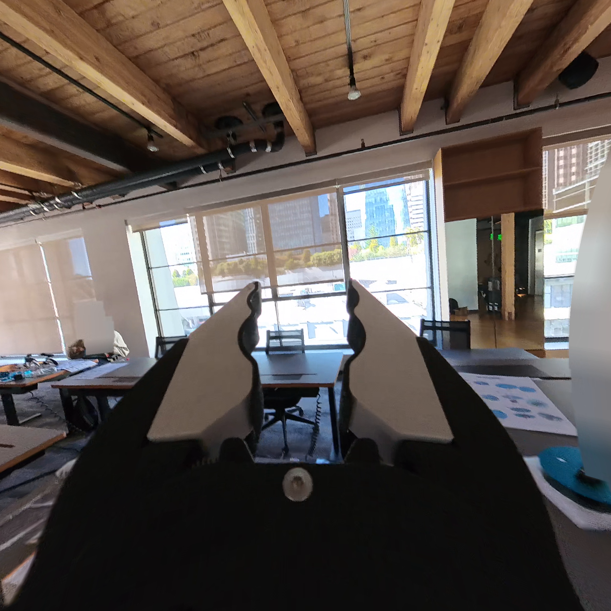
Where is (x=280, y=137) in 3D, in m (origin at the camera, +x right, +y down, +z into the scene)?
(-0.291, -1.957, 2.983)

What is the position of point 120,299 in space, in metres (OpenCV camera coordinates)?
(-3.341, -0.100, 4.620)

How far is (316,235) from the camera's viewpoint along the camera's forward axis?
12.976ft

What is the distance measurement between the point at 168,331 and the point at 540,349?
565.5 cm

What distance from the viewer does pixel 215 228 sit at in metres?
4.296

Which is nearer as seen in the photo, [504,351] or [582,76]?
[504,351]

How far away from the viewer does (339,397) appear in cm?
305.0

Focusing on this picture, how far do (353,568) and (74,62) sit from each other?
9.528ft

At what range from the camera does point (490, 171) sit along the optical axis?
9.895ft

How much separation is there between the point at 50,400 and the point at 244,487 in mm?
5773

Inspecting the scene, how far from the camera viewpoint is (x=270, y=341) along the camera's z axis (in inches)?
111.93

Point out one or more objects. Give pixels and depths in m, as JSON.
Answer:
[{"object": "office chair", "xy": [281, 410], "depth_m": 2.435}, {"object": "blue disc", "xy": [558, 463], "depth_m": 0.409}, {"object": "dark desk", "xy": [297, 367], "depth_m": 2.249}]

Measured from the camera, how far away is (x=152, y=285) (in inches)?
189.22

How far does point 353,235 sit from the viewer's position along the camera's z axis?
3838 millimetres

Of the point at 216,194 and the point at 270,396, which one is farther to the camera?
the point at 216,194

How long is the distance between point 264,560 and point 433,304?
4.109m

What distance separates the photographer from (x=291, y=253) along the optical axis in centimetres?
409.5
